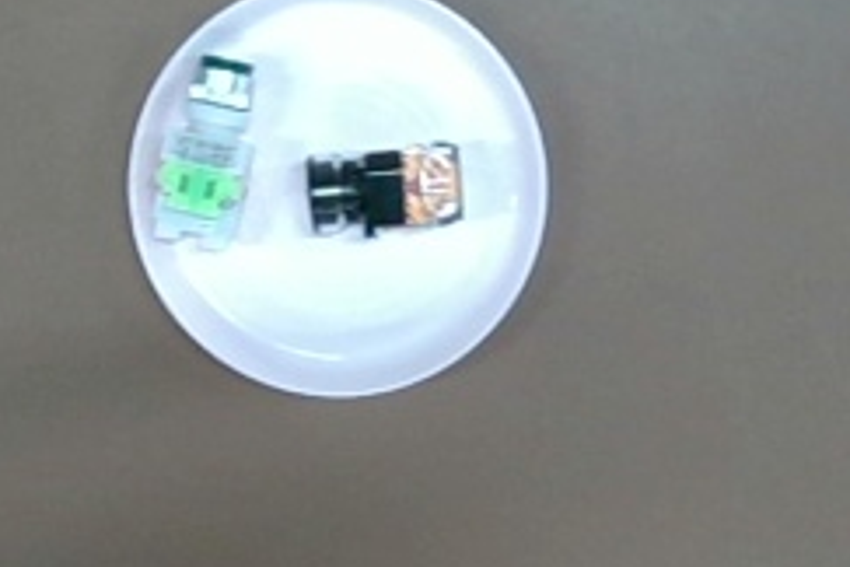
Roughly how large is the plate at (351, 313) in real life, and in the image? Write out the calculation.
Actual span ≈ 18.5 cm
Edge pixels: (188, 38), (485, 335)
Apparent span = √((485 - 188)² + (335 - 38)²) = 420 px
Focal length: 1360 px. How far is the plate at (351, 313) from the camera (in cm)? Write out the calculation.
Depth = focal length · actual span / apparent span = 1360 · 18.5 / 420 = 59.9 cm
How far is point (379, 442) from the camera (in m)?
0.632
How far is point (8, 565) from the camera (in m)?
0.653
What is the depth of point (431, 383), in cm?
62.6
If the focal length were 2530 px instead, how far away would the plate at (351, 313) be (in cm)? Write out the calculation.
Depth = focal length · actual span / apparent span = 2530 · 18.5 / 420 = 111.4 cm
